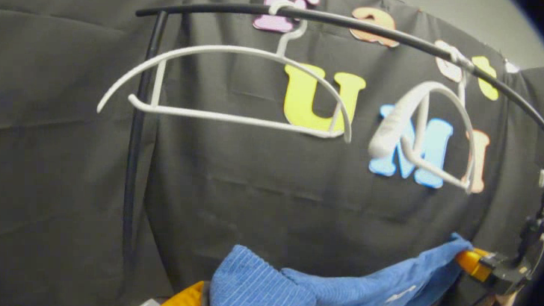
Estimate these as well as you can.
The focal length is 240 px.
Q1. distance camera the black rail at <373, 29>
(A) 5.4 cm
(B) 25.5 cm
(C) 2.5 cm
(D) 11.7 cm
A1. (B)

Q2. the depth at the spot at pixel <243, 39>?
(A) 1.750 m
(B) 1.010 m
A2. (B)

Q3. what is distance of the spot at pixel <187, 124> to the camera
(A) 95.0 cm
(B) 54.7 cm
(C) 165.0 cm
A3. (A)

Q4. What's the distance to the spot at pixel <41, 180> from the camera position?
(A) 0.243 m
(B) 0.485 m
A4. (B)

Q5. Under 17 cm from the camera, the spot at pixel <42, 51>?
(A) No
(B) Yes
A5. (A)

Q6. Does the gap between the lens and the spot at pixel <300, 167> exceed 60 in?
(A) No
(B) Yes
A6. (A)

